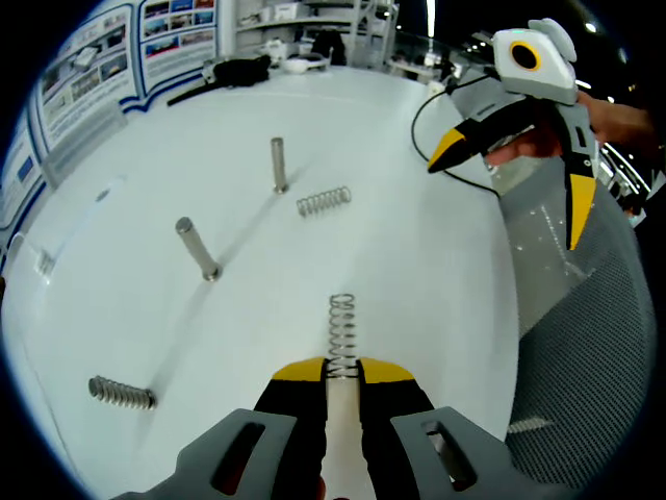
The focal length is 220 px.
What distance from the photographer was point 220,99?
46.6 cm

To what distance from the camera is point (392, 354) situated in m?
0.135

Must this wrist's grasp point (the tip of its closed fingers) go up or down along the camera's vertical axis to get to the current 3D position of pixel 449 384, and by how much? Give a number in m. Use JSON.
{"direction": "down", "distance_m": 0.034}

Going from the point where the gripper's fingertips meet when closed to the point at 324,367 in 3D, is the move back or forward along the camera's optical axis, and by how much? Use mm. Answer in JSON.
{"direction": "back", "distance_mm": 20}

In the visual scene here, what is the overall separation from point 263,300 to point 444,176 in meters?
0.286

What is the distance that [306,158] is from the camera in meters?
0.262

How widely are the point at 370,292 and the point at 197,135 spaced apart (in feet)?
1.318

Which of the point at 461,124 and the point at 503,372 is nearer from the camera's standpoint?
the point at 503,372

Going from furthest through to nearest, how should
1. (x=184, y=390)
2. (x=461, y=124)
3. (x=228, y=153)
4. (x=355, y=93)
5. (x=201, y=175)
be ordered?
(x=355, y=93) > (x=228, y=153) > (x=201, y=175) > (x=461, y=124) > (x=184, y=390)

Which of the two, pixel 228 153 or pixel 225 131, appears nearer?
pixel 228 153

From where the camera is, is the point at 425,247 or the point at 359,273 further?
the point at 425,247

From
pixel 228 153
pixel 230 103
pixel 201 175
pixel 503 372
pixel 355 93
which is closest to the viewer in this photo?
pixel 503 372

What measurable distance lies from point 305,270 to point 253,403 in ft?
0.341

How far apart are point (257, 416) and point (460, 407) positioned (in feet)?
0.461

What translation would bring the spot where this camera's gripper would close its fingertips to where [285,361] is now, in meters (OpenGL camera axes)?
(-0.036, -0.009, -0.010)

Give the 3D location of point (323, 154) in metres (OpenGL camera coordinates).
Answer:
(-0.018, 0.132, -0.271)

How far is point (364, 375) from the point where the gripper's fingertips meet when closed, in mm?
31

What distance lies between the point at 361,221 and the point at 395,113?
41.3cm

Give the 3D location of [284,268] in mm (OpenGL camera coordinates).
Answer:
(-40, -10, -166)

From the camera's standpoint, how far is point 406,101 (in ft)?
1.832

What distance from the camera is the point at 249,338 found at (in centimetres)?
13.2

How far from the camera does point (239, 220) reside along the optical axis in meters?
0.190

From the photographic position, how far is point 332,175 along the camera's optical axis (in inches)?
9.59

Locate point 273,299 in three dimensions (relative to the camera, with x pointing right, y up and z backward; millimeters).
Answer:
(-45, -32, -150)

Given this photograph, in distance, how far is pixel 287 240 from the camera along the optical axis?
182 mm

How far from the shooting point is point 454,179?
279 millimetres

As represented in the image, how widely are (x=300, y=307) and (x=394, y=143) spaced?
0.306 m
